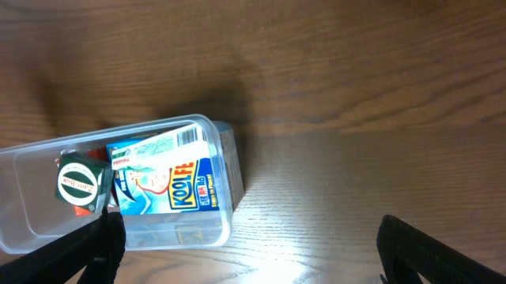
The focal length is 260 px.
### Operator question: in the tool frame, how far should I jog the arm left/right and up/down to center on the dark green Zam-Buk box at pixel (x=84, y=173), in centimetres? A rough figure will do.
left 21, down 10

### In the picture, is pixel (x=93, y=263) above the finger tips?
no

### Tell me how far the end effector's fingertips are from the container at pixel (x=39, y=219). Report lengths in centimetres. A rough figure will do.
41

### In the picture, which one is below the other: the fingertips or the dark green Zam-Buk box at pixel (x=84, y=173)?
the fingertips

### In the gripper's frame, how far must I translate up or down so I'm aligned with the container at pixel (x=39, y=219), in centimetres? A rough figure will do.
down 18

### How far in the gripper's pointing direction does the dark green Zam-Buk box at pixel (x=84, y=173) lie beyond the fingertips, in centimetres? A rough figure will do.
20

